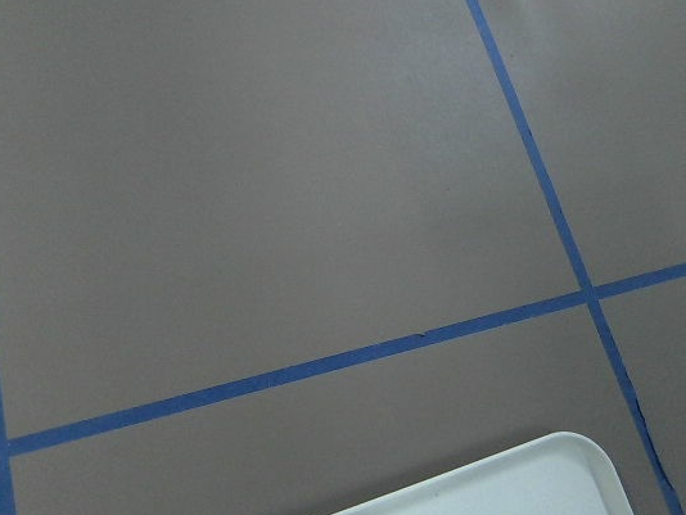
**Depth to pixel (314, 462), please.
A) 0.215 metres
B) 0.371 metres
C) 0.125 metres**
B)

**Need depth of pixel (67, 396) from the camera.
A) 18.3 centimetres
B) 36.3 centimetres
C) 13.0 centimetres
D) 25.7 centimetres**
B)

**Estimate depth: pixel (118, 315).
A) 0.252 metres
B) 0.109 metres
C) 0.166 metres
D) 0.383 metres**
D)

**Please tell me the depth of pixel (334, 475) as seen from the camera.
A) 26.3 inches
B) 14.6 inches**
B)

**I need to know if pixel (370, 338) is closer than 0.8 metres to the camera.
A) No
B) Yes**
B)

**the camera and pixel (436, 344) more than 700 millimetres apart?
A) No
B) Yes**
A)

